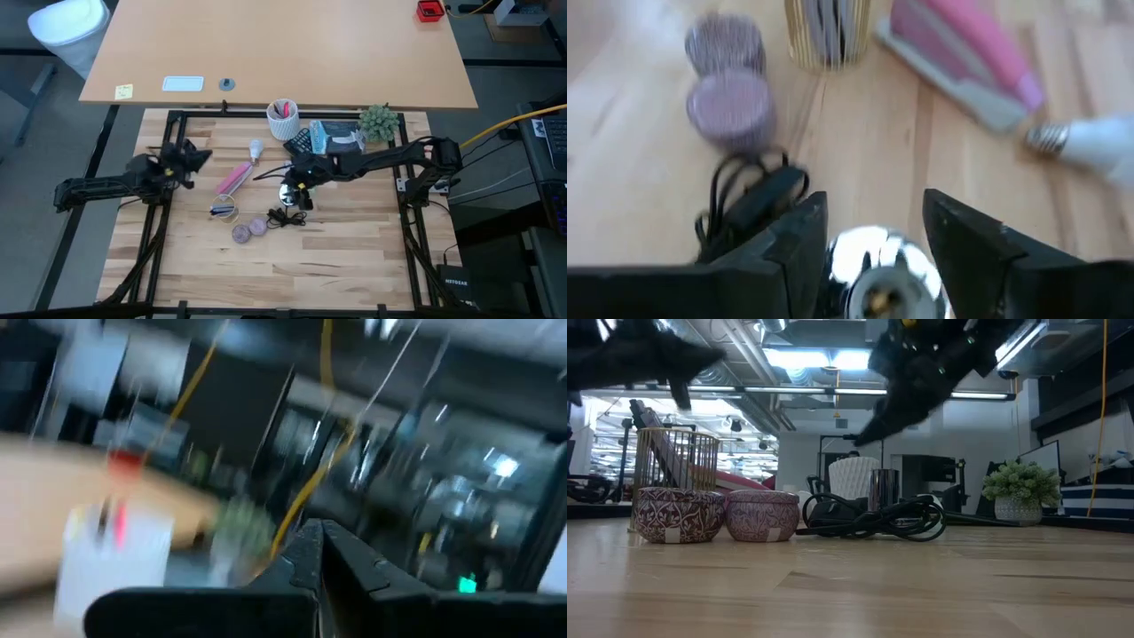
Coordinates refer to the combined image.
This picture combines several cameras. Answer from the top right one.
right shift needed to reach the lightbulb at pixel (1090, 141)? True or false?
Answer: true
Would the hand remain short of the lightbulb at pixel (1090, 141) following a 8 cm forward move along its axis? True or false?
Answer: true
